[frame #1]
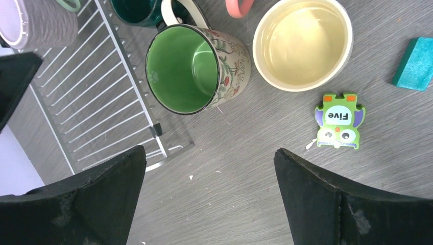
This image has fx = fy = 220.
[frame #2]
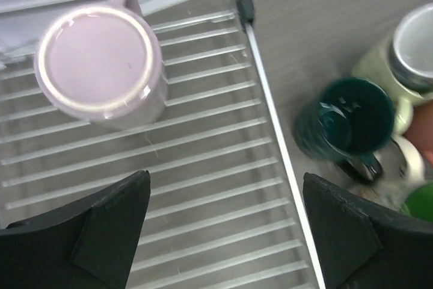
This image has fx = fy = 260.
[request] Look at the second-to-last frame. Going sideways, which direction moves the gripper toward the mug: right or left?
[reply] right
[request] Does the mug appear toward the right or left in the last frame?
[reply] right
